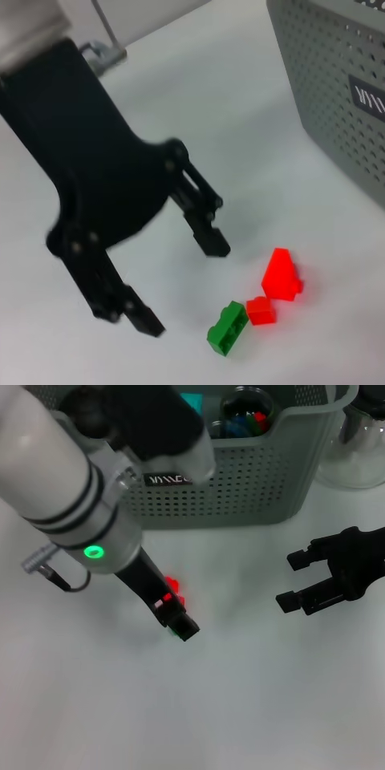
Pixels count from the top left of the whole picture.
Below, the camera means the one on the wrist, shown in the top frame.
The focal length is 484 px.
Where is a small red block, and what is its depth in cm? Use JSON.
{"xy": [261, 309], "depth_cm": 30.1}
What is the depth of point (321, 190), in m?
0.370
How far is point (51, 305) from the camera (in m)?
0.396
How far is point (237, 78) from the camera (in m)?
0.536
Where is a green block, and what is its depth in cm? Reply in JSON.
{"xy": [228, 327], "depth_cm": 30.1}
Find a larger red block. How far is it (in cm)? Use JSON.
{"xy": [281, 275], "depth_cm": 31.2}
